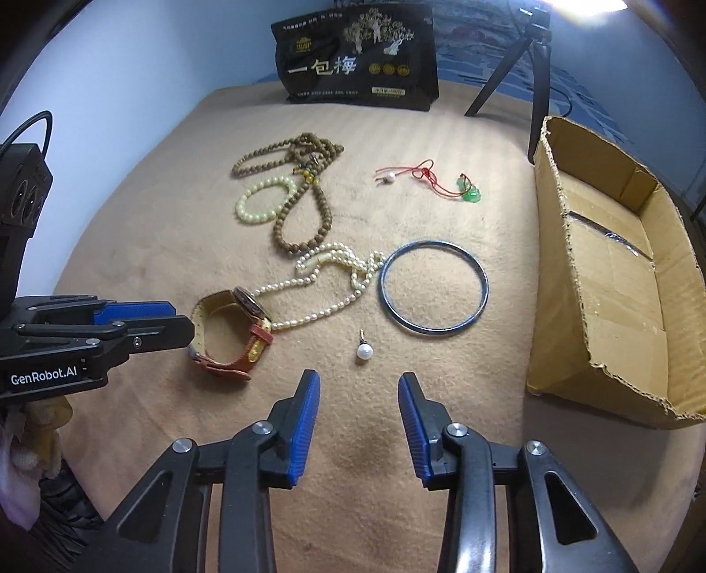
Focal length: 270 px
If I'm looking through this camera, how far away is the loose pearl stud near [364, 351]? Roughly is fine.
15cm

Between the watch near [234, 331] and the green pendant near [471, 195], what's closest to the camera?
the watch

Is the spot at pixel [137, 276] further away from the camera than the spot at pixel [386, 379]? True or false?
true

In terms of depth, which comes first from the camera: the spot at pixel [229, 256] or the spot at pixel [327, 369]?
the spot at pixel [327, 369]

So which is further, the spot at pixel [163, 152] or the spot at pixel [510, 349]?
the spot at pixel [163, 152]

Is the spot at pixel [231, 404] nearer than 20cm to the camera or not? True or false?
true

